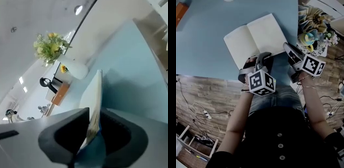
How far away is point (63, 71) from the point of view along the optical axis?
69.4 centimetres

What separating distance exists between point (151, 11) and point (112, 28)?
0.946 feet

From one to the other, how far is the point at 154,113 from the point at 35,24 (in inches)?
162.58

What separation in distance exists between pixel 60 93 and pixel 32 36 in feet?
10.31

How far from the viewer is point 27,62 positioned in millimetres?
2584

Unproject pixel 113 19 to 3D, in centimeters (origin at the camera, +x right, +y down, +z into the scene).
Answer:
(19.3, -42.8, 41.3)

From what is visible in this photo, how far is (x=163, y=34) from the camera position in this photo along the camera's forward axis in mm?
341

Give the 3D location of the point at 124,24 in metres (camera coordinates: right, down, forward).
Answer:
(0.249, -0.367, 0.388)

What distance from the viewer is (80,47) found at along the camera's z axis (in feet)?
2.31

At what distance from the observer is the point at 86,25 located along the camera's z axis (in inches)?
20.38

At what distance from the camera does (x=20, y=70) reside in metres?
2.45

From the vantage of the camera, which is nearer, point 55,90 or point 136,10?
point 136,10

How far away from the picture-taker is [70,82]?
93.2 cm

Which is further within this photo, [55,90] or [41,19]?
[41,19]

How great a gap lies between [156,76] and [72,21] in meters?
5.16

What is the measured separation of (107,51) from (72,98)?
0.34 meters

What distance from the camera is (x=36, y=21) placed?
2.63 m

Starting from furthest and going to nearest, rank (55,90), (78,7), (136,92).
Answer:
(78,7) → (55,90) → (136,92)

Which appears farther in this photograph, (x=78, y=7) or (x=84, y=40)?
(x=78, y=7)

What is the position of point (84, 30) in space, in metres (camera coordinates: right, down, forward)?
(-0.005, -0.416, 0.559)

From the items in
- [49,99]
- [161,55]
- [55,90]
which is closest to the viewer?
[161,55]

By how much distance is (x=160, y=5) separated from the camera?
0.16 m

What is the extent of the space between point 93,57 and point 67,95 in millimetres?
380
